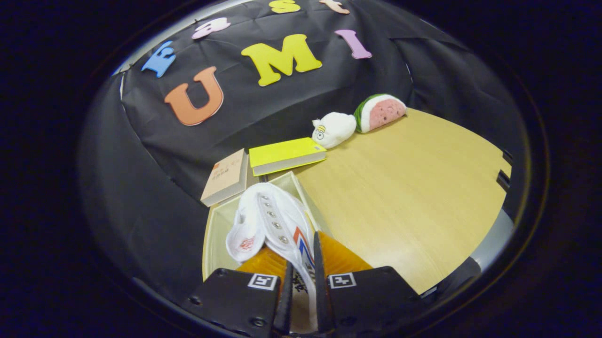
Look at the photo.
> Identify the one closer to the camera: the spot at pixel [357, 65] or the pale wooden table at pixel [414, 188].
The pale wooden table at pixel [414, 188]
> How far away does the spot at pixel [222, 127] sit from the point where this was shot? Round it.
65 centimetres
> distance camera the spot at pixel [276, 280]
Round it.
6 centimetres
